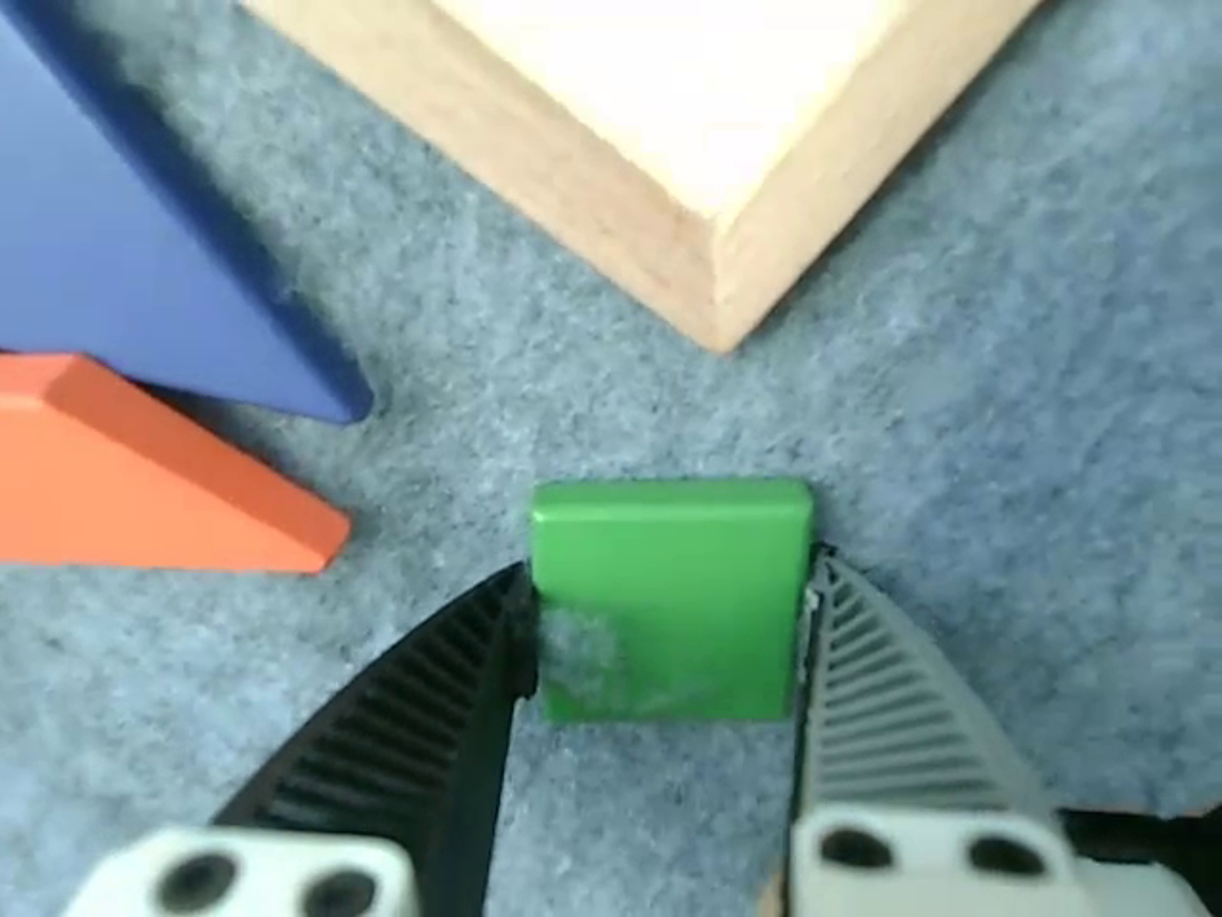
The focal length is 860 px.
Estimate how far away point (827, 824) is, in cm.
7.5
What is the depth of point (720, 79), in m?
0.088
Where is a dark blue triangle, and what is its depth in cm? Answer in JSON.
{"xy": [134, 268], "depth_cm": 9.0}
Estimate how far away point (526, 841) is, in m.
0.140
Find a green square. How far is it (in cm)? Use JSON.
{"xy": [669, 581], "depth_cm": 10.8}
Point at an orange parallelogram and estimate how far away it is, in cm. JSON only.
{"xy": [117, 482], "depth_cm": 9.5}
